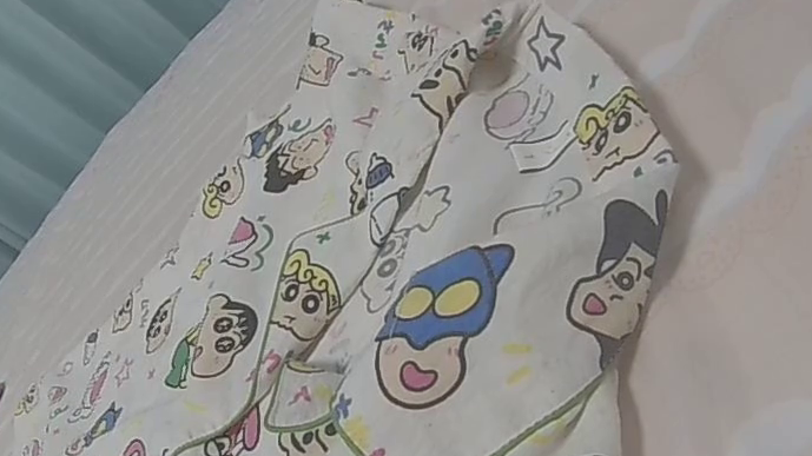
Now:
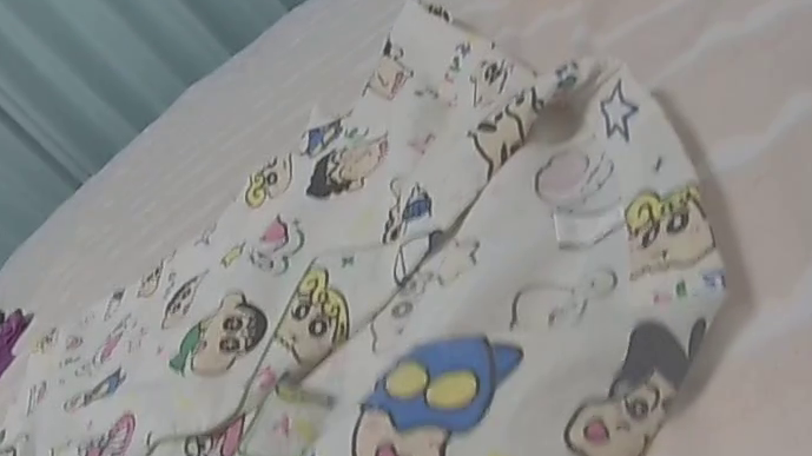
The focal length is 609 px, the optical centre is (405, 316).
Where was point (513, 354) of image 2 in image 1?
[505, 252]
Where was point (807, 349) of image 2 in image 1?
[766, 201]
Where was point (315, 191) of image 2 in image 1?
[272, 186]
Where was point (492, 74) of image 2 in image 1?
[418, 42]
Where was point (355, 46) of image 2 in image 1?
[273, 51]
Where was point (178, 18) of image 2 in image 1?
[87, 68]
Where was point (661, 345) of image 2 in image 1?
[633, 220]
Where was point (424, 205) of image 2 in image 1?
[385, 169]
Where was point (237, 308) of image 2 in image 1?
[224, 310]
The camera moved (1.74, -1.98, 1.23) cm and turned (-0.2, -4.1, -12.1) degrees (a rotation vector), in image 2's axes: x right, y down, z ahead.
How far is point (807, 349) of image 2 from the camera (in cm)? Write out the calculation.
Same point in image 1: (766, 201)
Lens distortion: too large to triangulate
Estimated depth: about 14.9 cm
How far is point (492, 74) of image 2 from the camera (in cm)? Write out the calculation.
Same point in image 1: (418, 42)
Lens distortion: too large to triangulate
Estimated depth: about 32.8 cm
